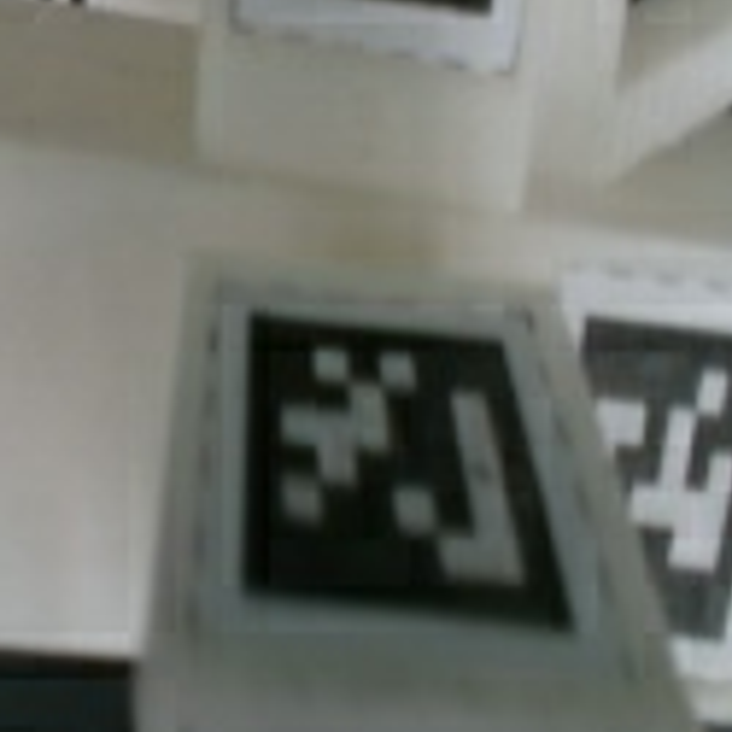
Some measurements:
At what distance from the camera does pixel 576,149 appear? Answer in inches. 3.8
At what distance from the camera does pixel 49,483 appear? Answer in inches. 3.4
At what distance from the camera does pixel 606,32 appear? Answer in inches. 3.7
At what distance from the camera does pixel 14,565 appear? Answer in inches. 3.5
At what distance from the camera does pixel 8,588 appear? Answer in inches. 3.5
At what distance from the camera does pixel 301,231 appear? Answer in inches. 3.3
Say the depth of pixel 459,395. Answer in inches. 3.0
